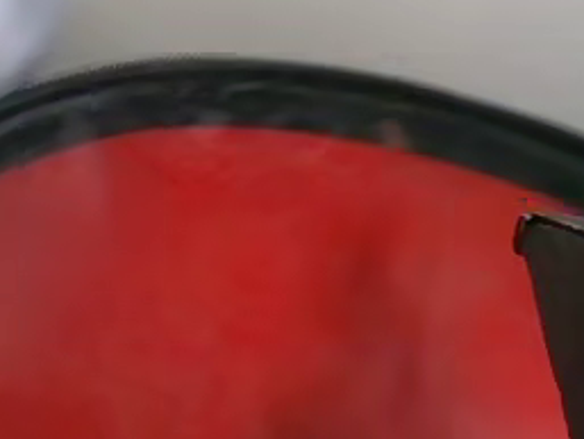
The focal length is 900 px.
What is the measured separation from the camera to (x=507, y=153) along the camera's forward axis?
157 mm

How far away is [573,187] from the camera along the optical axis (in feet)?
0.506

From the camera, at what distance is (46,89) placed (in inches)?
5.79

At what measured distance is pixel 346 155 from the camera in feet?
0.520

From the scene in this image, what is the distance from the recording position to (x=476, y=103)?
6.33 inches

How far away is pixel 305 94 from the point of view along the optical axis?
0.520ft

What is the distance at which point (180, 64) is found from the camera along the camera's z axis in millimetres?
154

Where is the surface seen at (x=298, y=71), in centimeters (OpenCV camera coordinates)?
(0.1, -2.6, 15.9)

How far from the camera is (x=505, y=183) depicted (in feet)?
0.509

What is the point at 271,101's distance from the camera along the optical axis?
0.518 feet
